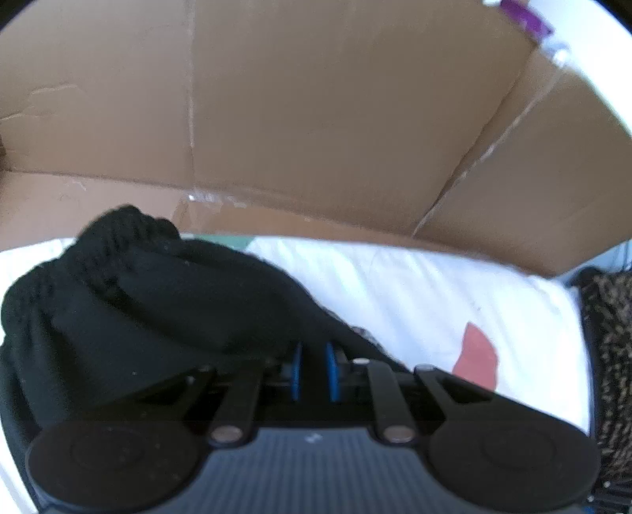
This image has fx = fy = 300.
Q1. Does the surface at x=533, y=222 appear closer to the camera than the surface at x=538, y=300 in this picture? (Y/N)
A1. Y.

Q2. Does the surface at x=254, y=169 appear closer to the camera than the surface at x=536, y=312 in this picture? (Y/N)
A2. Y.

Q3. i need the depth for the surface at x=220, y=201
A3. Roughly 10.9 inches.

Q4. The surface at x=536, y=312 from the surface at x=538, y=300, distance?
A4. Roughly 1.0 inches.

